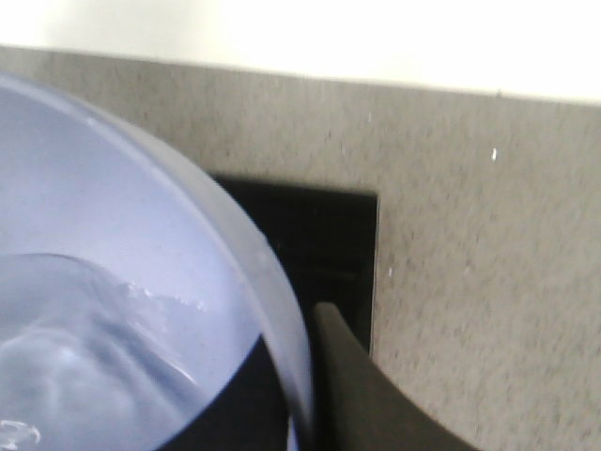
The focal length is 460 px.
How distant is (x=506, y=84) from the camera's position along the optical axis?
406 millimetres

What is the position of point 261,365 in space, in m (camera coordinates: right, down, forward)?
(-0.008, 0.028, 0.085)

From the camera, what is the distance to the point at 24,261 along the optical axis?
153 millimetres

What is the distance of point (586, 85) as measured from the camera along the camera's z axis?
0.398 m

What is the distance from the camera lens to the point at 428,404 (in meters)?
0.320

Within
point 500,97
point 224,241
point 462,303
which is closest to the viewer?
point 224,241

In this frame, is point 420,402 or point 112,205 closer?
point 112,205

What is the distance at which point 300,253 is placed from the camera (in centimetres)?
35.7

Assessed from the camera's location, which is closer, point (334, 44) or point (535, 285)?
point (535, 285)

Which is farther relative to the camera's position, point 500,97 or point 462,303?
point 500,97

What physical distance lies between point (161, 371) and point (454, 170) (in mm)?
313

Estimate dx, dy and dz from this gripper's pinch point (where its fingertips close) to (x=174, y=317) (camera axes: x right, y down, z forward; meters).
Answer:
(-0.041, 0.000, 0.026)

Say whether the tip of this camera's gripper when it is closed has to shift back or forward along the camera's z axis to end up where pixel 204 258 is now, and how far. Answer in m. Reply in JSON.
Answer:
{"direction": "forward", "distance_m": 0.018}

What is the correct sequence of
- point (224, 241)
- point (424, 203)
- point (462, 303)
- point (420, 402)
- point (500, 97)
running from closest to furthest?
point (224, 241), point (420, 402), point (462, 303), point (424, 203), point (500, 97)

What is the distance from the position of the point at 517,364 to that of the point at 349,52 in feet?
0.902

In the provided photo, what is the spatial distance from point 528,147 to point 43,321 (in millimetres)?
386

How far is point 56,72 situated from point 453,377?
0.416 metres

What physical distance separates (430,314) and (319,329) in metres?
0.268

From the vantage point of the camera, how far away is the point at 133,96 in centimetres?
40.8

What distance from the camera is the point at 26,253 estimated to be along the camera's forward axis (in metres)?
0.152

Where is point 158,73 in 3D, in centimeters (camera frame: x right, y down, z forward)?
(-13.2, -12.8, 41.8)

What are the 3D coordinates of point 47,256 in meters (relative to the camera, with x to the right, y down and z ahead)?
(-0.084, 0.013, 0.152)

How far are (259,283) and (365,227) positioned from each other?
259 millimetres

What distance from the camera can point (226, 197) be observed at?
0.155 meters

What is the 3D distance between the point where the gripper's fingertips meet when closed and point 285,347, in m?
0.025

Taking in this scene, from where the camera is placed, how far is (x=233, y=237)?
12.8cm

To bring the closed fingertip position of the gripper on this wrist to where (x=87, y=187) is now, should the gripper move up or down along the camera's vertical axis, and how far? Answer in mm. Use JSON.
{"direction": "up", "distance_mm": 40}
